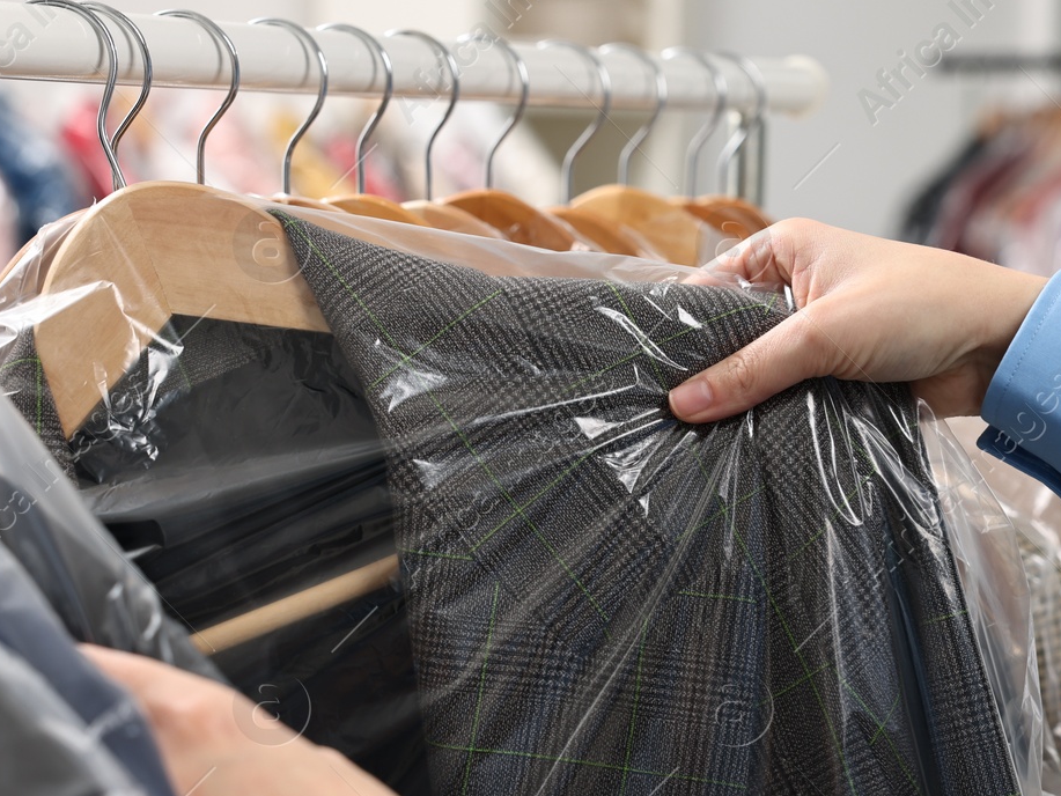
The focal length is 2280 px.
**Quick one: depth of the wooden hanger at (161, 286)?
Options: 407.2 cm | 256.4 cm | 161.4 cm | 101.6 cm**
101.6 cm

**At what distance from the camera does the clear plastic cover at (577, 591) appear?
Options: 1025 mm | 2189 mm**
1025 mm

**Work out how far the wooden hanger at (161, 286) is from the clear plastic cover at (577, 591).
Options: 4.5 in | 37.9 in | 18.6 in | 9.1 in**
9.1 in

